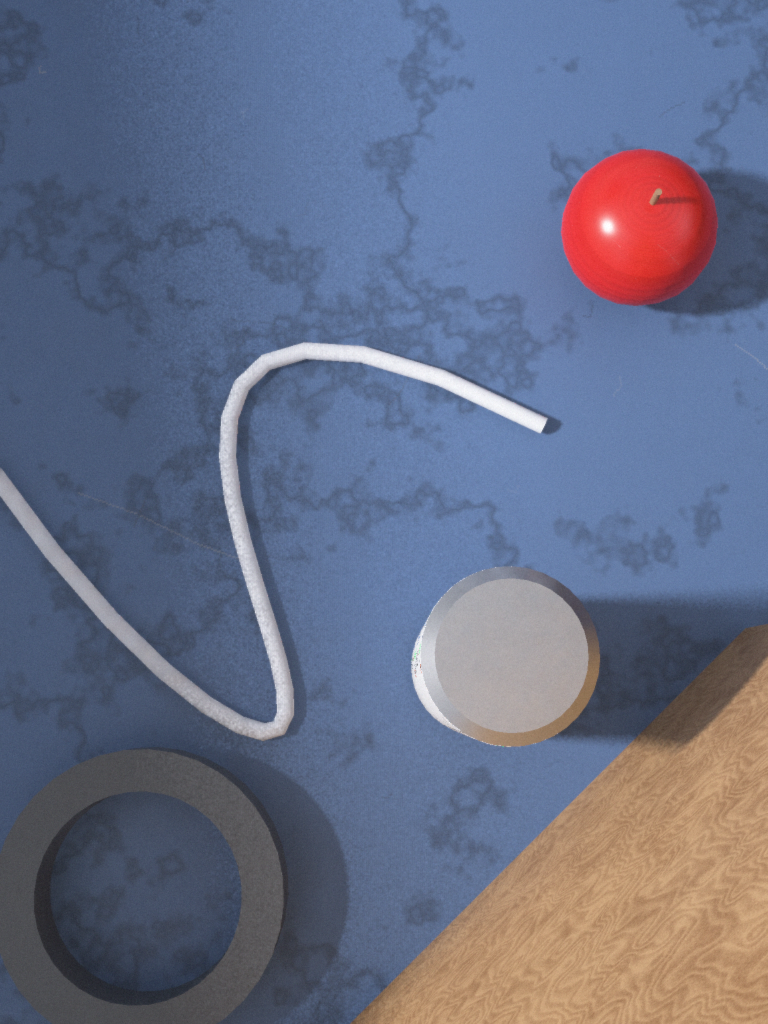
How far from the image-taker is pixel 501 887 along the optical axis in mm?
483

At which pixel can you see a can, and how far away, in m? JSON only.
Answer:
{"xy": [507, 657], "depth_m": 0.387}

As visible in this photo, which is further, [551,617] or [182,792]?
[182,792]

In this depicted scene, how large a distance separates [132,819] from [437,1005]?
15.7 centimetres

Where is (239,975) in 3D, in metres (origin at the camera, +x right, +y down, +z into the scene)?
(-0.052, 0.168, 0.480)

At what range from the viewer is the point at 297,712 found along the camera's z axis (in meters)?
0.518

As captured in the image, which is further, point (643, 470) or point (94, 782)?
point (643, 470)

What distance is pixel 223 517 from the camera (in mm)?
528

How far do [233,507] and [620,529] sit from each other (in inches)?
6.05

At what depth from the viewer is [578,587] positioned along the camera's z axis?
524 millimetres

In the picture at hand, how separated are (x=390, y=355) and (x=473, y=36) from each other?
0.144 metres

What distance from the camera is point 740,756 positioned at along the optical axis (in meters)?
0.362

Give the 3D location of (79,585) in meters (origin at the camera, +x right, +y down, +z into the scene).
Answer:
(-0.119, 0.029, 0.518)

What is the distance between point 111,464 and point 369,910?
0.202 m

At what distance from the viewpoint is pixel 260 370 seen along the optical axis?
0.530 m

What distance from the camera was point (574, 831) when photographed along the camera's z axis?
46.1 cm

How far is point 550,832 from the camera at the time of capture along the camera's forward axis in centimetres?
49.6

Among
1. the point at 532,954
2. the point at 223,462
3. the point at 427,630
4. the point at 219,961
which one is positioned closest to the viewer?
the point at 532,954
